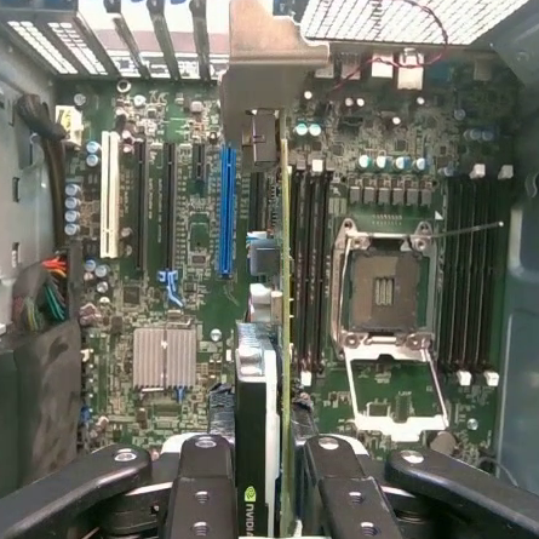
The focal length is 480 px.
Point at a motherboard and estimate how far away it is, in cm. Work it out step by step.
Pixel: (401, 171)
Endpoints: (84, 249), (504, 262)
Size in the image = √((504 − 84)² + (262 − 249)²) = 420 px
True size ≈ 30.5 cm
Depth = focal length × true size / size in the image = 480 × 30.5 / 420 = 34.9 cm
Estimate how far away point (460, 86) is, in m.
0.34
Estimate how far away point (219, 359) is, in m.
0.35
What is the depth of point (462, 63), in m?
0.33
